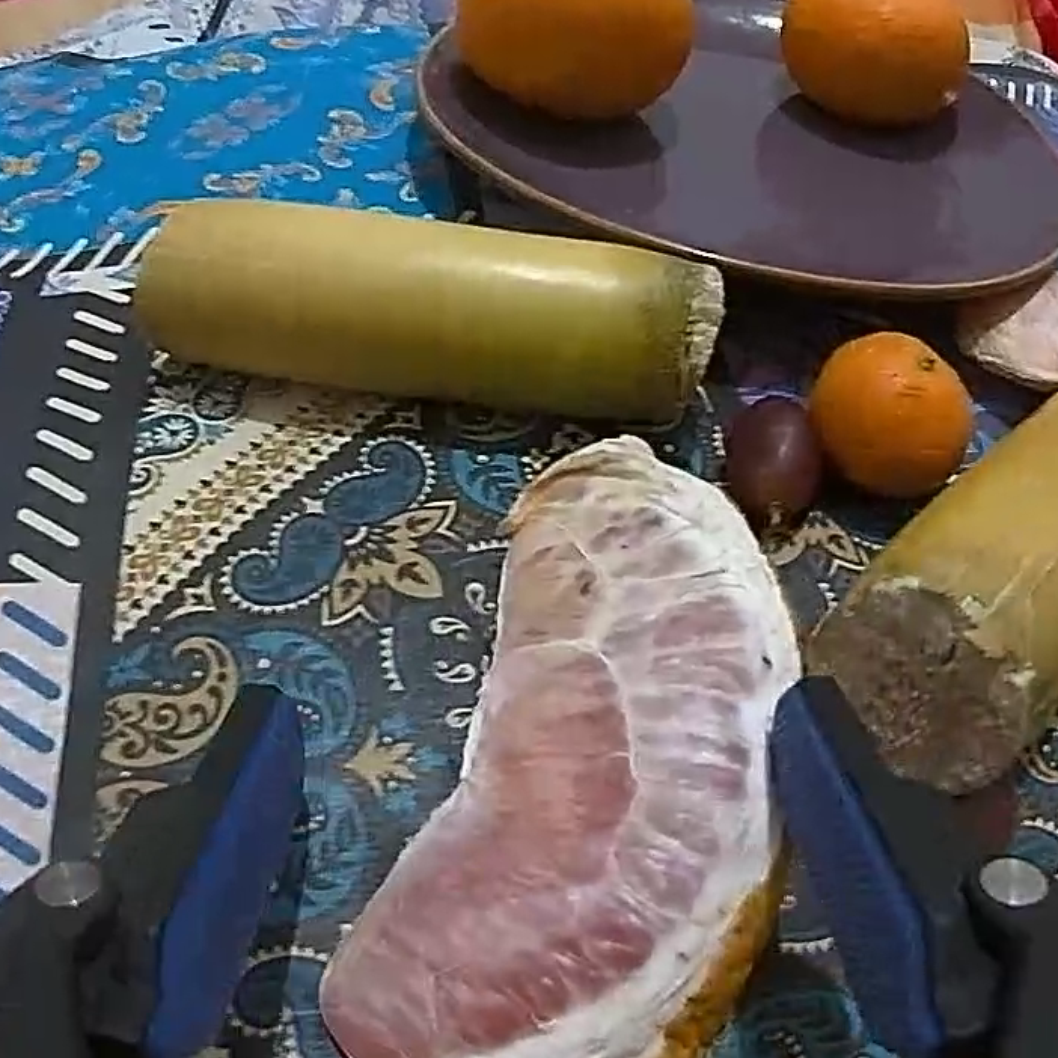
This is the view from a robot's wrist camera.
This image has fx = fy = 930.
nearer the camera? the small dark fruit near (770, 442) or the purple-brown plate near (737, 177) -> small dark fruit
How big is the small dark fruit near (770, 442) along its longest side? (in mm) Digits only. -> 26
How wide is the small dark fruit near (770, 442) where the fingers would close on it? (in mm) Digits only. -> 19
